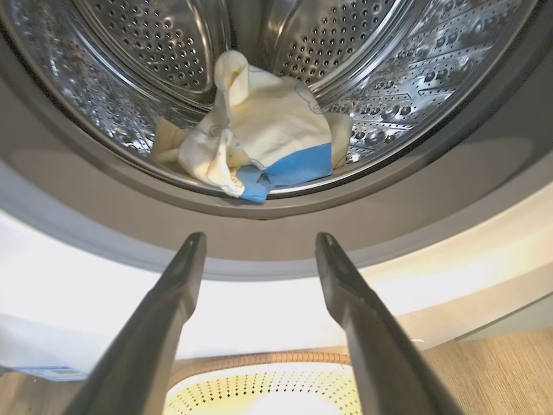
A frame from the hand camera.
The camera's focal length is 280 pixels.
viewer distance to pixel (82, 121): 18.5 centimetres
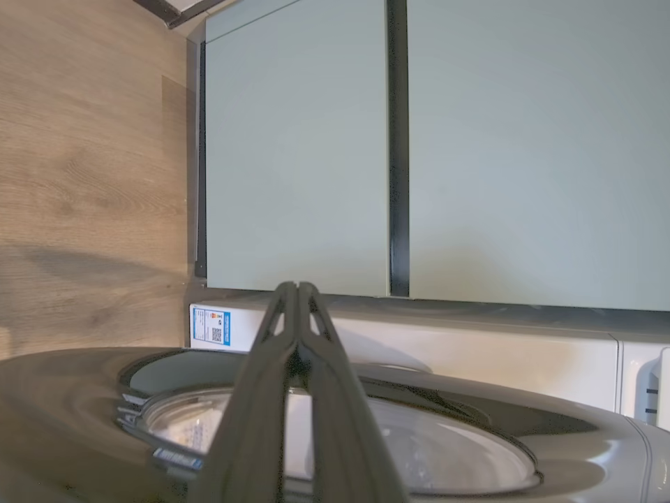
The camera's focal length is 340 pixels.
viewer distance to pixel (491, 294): 44.1 centimetres
